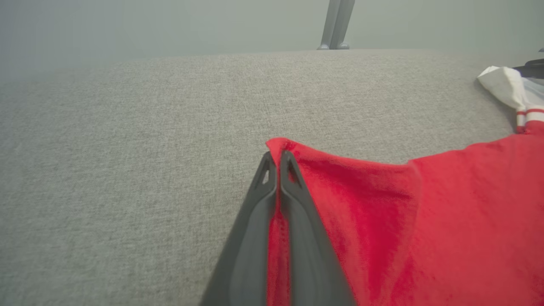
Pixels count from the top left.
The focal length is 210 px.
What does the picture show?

Dark gripper jaws pinch the edge of a red cloth on a grey textured surface, with a white and red piece of fabric at the right and a grey post at the back.

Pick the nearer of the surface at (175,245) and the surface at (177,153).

Weighing the surface at (175,245) against the surface at (177,153) for camera distance, the nearer is the surface at (175,245).

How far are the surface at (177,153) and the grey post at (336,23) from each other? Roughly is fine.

The distance of the surface at (177,153) from the grey post at (336,23) is about 577 millimetres.

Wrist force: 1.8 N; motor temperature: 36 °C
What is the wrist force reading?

1.8 N

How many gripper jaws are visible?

Two jaws

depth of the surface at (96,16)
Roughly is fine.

Measured from the camera, the surface at (96,16) is 427 millimetres away.

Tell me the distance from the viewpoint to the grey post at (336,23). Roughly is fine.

From the lens, the grey post at (336,23) is about 555 millimetres away.

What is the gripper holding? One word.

Fabric

